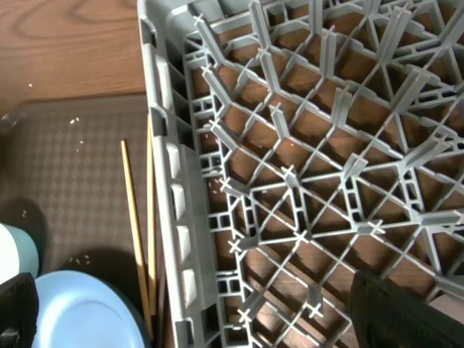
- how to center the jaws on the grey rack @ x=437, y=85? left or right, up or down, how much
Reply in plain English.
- The sideways and vertical offset from the gripper's axis to the grey rack is 22.0 cm right and 2.7 cm up.
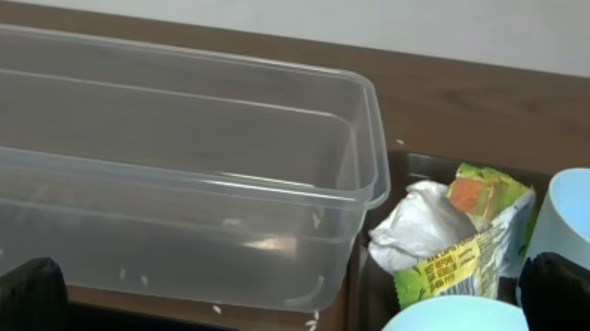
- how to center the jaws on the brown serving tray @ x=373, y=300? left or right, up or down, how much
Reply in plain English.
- The sideways and vertical offset from the gripper's axis to the brown serving tray is 4.6 cm right and 15.7 cm down.
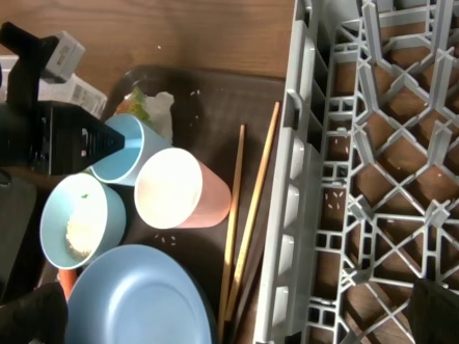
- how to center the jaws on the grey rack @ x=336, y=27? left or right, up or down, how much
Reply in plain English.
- The sideways and vertical offset from the gripper's axis to the grey rack is 10.0 cm right and 7.6 cm up.
